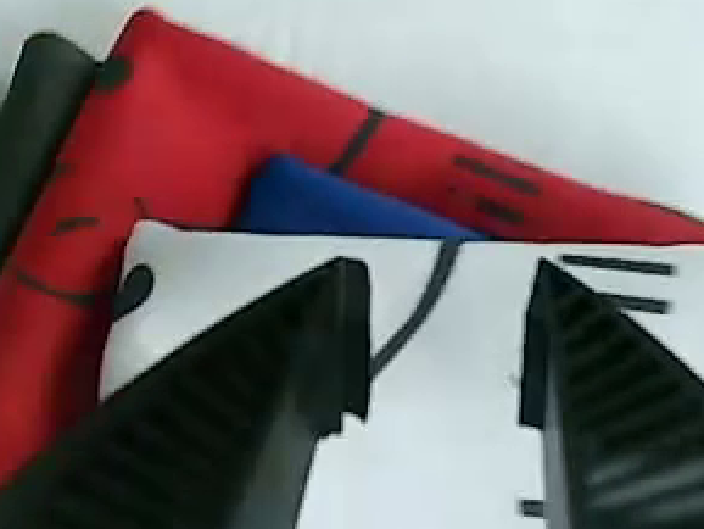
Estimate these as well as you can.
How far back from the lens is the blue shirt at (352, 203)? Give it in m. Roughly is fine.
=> I'd say 0.21 m.
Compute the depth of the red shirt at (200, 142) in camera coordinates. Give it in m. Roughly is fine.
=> Approximately 0.21 m.
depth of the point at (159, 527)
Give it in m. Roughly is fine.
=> That's 0.09 m.
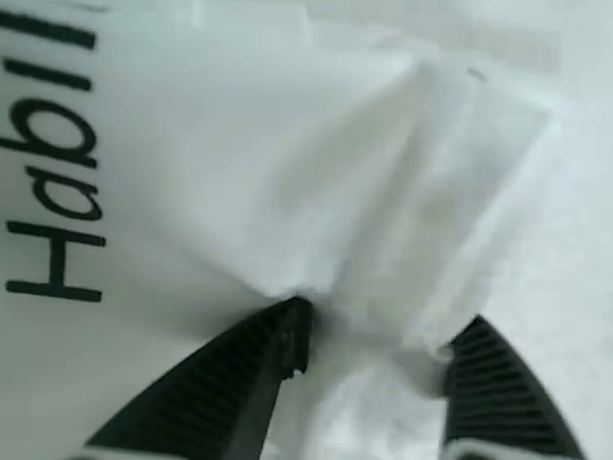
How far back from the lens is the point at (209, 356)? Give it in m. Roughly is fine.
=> I'd say 0.10 m.
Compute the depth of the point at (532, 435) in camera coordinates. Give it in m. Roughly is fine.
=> Approximately 0.08 m.
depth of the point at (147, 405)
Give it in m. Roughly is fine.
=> That's 0.09 m.
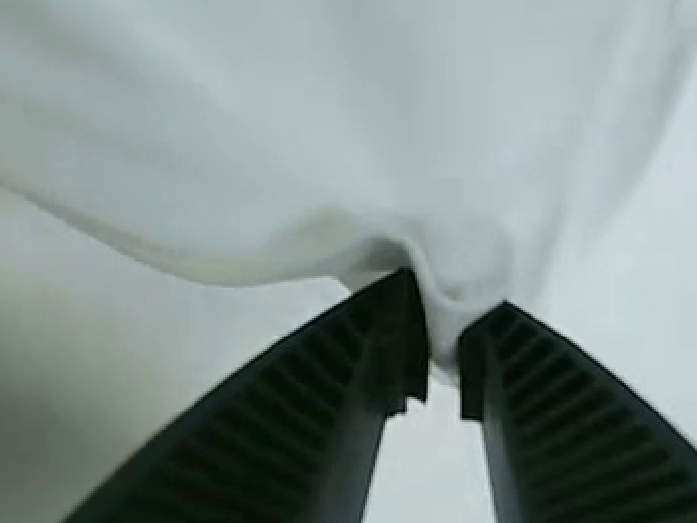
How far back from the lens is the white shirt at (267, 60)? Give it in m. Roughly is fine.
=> I'd say 0.15 m.
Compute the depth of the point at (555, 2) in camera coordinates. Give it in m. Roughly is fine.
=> Approximately 0.15 m.
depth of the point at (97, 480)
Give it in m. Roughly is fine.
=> That's 0.19 m.
